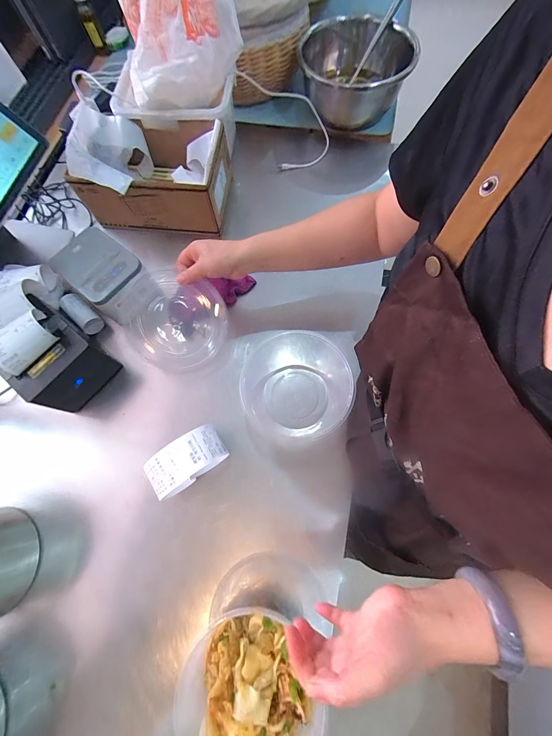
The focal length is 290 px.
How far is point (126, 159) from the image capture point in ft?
2.070

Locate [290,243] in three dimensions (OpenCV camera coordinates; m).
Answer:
(0.021, -0.177, 0.418)

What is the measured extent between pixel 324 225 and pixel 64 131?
0.680 meters

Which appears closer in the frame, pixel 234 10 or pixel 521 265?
pixel 521 265

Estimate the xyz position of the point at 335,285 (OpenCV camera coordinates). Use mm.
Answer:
(119, -164, 582)

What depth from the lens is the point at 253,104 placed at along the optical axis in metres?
0.733

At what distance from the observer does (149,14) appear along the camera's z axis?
511 millimetres

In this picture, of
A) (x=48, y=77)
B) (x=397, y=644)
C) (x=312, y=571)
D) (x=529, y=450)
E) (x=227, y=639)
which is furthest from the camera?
(x=48, y=77)

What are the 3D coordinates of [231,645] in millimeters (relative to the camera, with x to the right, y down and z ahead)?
(-57, 351, 370)

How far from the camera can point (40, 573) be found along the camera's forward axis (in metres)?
0.483

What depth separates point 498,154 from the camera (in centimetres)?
17.7

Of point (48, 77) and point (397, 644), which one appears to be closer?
point (397, 644)

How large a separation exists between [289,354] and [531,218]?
1.302ft

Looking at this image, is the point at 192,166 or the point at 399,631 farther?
the point at 192,166

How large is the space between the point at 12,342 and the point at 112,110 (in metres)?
0.528

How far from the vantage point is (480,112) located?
190 millimetres

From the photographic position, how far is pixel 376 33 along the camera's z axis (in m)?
0.665

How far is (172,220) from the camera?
1.973ft

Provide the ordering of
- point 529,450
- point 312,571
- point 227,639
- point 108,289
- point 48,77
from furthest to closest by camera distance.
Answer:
point 48,77 → point 108,289 → point 312,571 → point 227,639 → point 529,450

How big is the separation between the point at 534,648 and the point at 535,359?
240mm

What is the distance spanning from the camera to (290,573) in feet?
1.443

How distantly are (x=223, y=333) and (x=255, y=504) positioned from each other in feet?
1.002

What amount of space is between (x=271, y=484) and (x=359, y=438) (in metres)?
0.169
